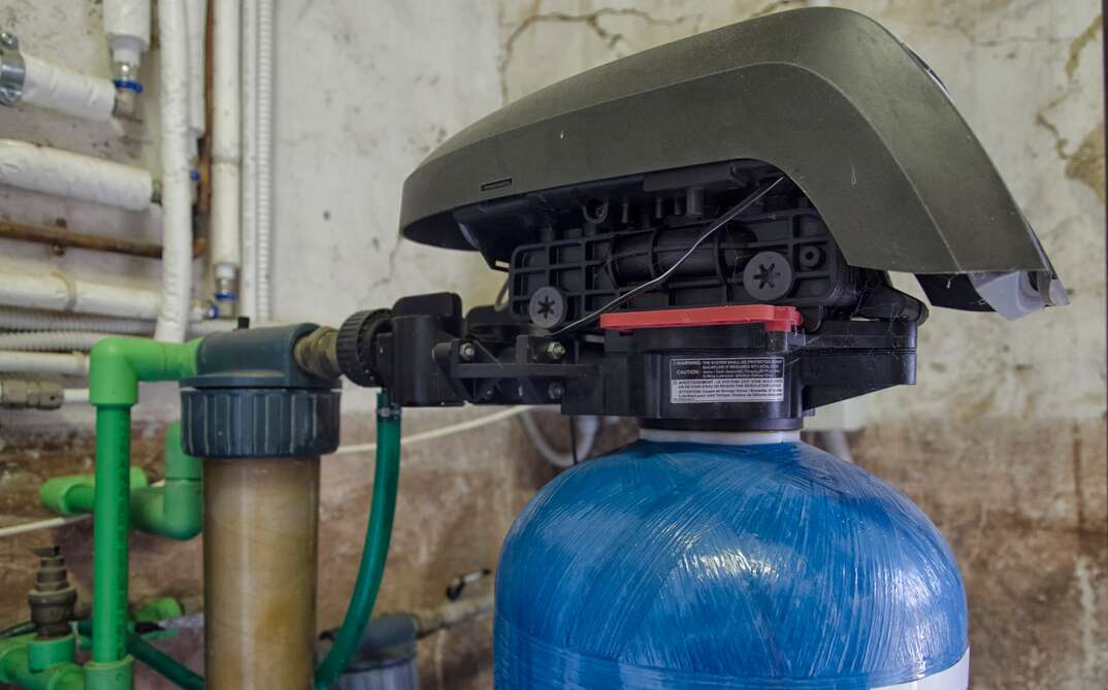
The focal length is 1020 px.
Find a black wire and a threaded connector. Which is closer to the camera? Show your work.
Black wire: pixel (676, 266), depth ≈ 61.1 cm
Threaded connector: pixel (51, 595), depth ≈ 73.9 cm
Comparison: 61.1 < 73.9
Closer to the camera: black wire
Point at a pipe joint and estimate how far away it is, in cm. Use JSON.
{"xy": [135, 366], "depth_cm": 74.8}
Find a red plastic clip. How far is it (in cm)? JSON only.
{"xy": [705, 318], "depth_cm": 60.3}
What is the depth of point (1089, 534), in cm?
86.7
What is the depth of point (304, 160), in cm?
103.6
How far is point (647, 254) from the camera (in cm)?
63.2
